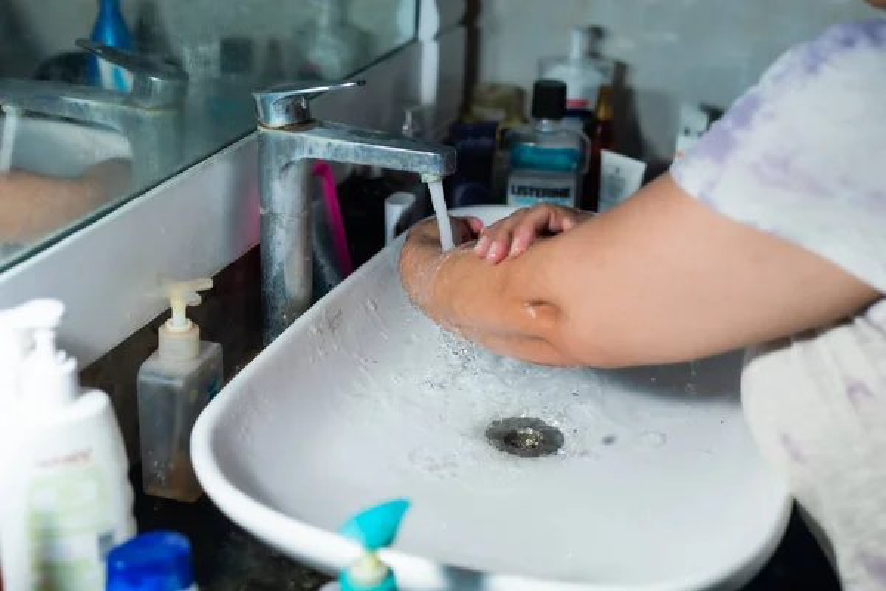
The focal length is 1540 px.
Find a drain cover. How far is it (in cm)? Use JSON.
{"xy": [524, 436], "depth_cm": 125.7}
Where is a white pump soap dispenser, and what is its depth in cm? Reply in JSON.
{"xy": [176, 393], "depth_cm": 116.1}
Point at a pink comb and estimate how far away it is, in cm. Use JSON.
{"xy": [334, 217], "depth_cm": 140.3}
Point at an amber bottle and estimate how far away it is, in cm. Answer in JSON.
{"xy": [598, 144], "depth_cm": 174.5}
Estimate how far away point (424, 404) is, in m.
1.279
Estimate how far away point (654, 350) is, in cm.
104.4
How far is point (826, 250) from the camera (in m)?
0.965
